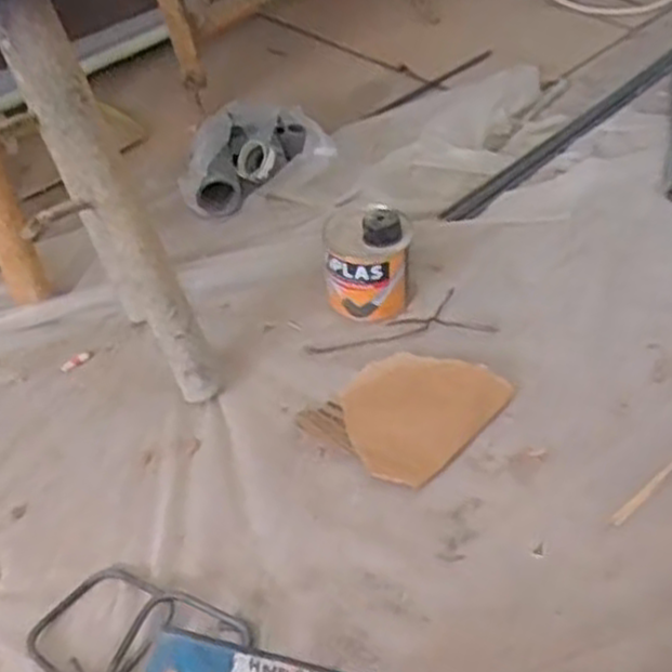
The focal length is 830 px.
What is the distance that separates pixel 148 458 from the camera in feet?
2.629

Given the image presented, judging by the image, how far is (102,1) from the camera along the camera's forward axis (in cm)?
119.7

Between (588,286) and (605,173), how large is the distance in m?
0.211

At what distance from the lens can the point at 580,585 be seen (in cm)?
66.3

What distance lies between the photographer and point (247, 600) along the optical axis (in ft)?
2.235

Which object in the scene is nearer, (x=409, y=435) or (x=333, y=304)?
(x=409, y=435)

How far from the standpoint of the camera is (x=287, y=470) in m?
0.779

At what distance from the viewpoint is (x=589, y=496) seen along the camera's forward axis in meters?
0.739

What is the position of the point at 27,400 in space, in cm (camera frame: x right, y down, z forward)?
(-31.6, 6.7, 86.5)

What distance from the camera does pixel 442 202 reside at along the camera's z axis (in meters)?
1.067

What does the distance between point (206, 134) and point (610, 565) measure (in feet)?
2.279

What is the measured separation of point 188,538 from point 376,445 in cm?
19.1

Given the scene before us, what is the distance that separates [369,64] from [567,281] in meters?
0.597

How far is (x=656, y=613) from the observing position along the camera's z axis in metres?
0.651

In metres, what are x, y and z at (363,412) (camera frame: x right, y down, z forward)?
(0.027, 0.076, 0.818)

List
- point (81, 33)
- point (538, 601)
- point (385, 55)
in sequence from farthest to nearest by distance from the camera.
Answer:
1. point (385, 55)
2. point (81, 33)
3. point (538, 601)

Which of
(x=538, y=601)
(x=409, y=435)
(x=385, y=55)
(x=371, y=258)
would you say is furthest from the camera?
(x=385, y=55)

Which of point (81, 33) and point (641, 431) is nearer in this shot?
point (641, 431)

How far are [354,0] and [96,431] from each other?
851mm

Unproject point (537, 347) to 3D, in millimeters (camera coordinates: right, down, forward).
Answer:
(212, 13, 868)

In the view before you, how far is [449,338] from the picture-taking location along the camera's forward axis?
882 millimetres

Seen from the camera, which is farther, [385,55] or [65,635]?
[385,55]

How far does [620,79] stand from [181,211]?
713 mm
